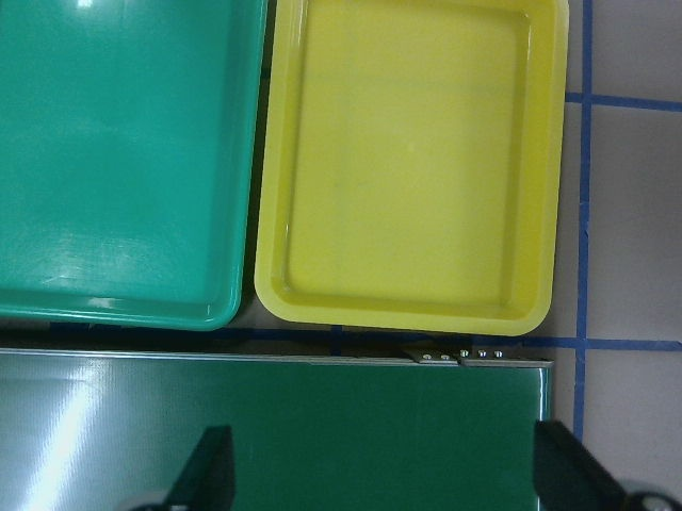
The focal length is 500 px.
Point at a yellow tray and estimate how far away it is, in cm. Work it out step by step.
Position in the image: (410, 196)
Opposite edges: (266, 149), (558, 169)
Apparent span = √((558 − 266)² + (169 − 149)²) = 293 px
Actual span ≈ 26.1 cm
Distance from the camera = focal length × actual span ÷ apparent span = 500 × 26.1 ÷ 293 = 44.5 cm
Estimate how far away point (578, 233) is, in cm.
47.7
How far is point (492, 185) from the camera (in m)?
0.468
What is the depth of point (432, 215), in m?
0.462
